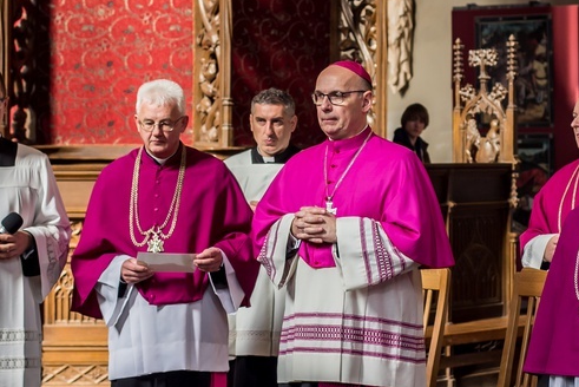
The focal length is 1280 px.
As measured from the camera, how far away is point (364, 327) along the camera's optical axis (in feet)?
14.2

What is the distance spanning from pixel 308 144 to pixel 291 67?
433 mm

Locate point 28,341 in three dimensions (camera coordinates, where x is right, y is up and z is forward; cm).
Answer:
(-100, -57, 495)

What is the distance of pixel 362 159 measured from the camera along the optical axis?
4.51 metres

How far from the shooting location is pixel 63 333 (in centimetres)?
694

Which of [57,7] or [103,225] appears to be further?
[57,7]

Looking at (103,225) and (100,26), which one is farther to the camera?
(100,26)

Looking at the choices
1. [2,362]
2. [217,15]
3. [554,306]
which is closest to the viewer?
[554,306]

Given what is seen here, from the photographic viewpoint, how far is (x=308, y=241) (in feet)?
14.4

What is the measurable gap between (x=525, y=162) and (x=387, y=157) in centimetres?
838

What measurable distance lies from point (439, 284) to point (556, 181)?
0.70 meters

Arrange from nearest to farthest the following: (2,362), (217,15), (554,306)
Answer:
1. (554,306)
2. (2,362)
3. (217,15)

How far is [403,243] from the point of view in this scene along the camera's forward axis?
426 cm

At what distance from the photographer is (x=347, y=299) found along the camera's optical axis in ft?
14.2

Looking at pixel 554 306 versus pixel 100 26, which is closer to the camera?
pixel 554 306

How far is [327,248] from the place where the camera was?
14.4 feet

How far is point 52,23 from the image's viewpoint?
22.9 ft

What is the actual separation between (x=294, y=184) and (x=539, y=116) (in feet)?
27.6

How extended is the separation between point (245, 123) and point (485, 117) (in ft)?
20.7

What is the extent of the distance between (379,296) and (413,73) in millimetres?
9675

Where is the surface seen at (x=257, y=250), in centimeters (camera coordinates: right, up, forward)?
(-11, -20, 454)

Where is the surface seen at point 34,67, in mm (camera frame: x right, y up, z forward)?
(-1367, 674, 6913)

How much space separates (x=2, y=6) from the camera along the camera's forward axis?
663 cm
